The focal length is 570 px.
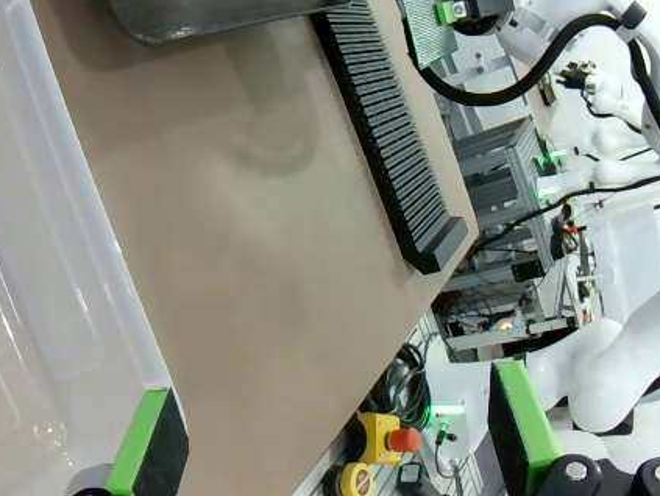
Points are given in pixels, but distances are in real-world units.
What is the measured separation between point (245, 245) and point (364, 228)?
0.24 meters

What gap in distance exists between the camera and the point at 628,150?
242.8cm

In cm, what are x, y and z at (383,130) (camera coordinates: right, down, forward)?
(7.9, -17.0, 81.0)

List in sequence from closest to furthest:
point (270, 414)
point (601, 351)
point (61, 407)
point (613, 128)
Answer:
point (61, 407)
point (270, 414)
point (601, 351)
point (613, 128)

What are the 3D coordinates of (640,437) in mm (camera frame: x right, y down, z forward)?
(2144, 1295, 3334)

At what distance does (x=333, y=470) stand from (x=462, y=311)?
2.30m

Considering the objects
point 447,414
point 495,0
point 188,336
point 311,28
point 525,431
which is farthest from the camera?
point 447,414

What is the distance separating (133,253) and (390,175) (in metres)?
0.46

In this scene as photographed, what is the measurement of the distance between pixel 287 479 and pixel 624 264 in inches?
92.27

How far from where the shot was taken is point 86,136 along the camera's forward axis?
0.40 meters

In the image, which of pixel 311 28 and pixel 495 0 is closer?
pixel 495 0

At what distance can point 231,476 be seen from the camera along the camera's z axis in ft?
1.46

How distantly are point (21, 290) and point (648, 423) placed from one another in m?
4.03

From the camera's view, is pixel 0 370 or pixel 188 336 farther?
pixel 188 336

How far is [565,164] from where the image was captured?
2687 mm

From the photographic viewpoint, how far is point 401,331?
2.509 feet

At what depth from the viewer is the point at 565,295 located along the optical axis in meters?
2.60

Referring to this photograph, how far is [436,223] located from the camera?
0.89 m

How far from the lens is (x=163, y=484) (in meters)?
0.11

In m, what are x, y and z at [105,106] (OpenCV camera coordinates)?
(-0.179, -0.113, 0.420)

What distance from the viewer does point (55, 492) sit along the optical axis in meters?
0.31

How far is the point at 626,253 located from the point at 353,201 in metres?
2.13

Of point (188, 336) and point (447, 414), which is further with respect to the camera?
point (447, 414)
